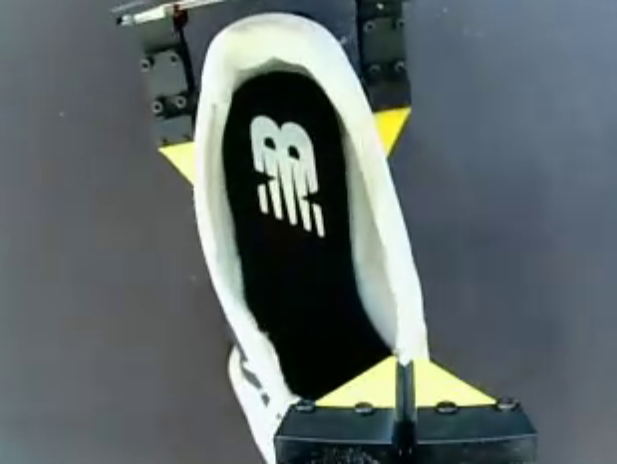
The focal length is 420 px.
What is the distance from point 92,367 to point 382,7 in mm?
270

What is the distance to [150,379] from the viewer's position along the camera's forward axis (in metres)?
0.249

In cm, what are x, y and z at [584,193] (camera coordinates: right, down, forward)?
(18.9, -2.5, 24.7)

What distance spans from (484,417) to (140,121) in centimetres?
22.9

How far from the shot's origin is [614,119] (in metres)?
0.242

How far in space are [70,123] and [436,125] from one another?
22.8 centimetres

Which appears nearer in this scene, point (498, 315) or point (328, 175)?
point (328, 175)

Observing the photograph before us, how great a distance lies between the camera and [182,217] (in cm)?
23.9

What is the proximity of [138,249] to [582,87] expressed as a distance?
312 millimetres

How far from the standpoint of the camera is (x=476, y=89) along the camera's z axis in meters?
0.236

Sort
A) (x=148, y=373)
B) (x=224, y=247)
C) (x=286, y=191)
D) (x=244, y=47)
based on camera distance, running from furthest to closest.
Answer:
(x=148, y=373)
(x=286, y=191)
(x=224, y=247)
(x=244, y=47)

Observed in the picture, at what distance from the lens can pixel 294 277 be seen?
0.209 meters

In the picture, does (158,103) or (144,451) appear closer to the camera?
(158,103)

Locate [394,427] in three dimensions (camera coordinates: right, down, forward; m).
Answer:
(0.016, 0.042, 0.083)

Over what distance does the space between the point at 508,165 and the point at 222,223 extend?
18.1 centimetres

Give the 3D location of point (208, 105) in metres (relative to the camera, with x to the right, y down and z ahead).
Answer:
(-0.038, -0.045, 0.148)

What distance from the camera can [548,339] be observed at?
0.258 meters

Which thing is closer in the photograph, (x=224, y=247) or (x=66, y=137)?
(x=224, y=247)

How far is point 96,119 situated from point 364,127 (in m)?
0.183

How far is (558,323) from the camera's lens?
0.257 m

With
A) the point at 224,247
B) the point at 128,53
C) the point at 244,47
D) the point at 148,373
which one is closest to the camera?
the point at 244,47

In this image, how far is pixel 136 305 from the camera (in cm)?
24.4

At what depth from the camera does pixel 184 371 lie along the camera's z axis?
0.249 meters
